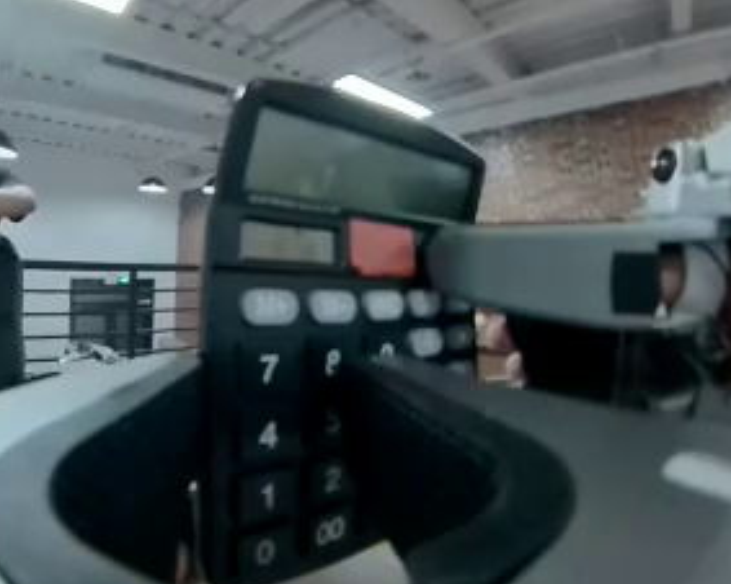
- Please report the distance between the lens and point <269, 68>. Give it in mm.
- Its depth is about 3264 mm.
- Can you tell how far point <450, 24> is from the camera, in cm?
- Depth: 227.7 cm.
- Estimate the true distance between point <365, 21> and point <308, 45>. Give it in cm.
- Around 60.7 cm.
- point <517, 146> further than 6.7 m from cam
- No.
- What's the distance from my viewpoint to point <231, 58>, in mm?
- 2897 mm from the camera.
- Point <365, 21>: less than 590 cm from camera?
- Yes.
